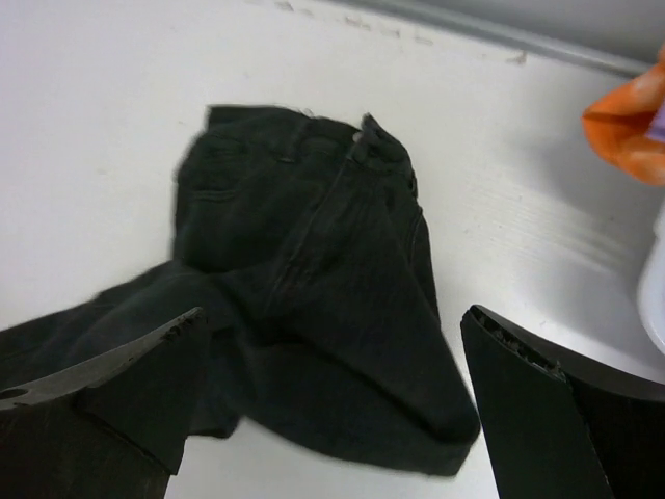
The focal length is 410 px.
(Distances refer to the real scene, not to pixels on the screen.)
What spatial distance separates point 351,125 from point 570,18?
207 mm

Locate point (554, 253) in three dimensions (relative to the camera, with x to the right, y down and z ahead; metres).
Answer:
(0.173, 0.001, 0.321)

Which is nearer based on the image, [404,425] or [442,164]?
[404,425]

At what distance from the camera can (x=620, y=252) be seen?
0.312 m

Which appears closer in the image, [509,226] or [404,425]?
[404,425]

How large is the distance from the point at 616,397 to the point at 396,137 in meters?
0.323

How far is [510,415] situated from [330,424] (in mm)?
167

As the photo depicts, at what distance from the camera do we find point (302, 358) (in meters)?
0.260

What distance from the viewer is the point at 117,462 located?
3.35 inches

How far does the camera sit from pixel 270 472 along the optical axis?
336 millimetres

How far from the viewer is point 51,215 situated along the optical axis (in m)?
0.419

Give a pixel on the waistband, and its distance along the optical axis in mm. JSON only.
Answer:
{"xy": [311, 130], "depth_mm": 347}

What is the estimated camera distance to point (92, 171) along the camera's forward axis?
418 mm

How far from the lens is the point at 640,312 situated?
0.296m

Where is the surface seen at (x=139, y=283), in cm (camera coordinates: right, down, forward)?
(-18.5, 3.0, 37.0)

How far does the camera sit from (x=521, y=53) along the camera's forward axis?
0.355 metres

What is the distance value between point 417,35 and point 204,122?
0.734 feet

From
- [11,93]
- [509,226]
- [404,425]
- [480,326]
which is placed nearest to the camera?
[480,326]
